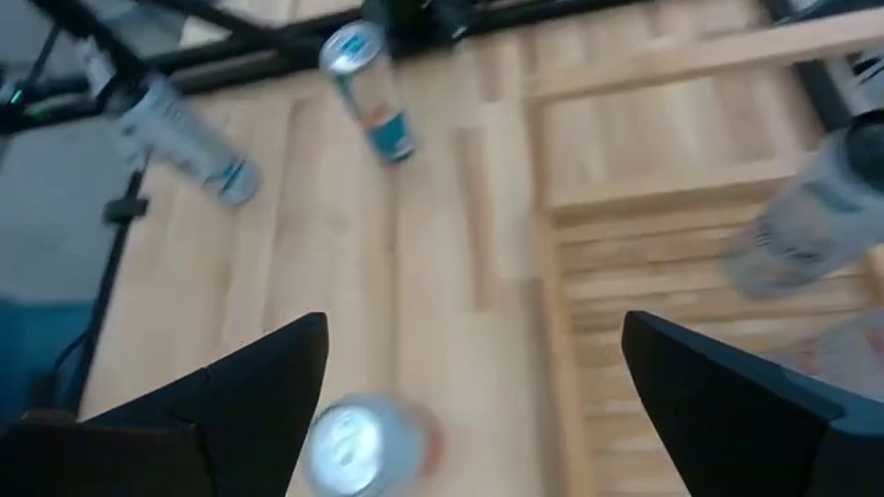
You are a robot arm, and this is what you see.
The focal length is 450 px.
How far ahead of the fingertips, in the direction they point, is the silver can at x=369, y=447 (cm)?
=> Approx. 10.3 cm
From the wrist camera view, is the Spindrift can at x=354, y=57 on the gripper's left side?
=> Yes
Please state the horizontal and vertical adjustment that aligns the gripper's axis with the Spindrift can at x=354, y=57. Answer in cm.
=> 7.8 cm left / 7.5 cm up
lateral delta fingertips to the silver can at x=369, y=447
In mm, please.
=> 49 mm left
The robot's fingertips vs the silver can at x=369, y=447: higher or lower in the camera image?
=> Higher
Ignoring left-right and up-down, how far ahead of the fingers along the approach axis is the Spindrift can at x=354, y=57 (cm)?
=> Approx. 29.6 cm
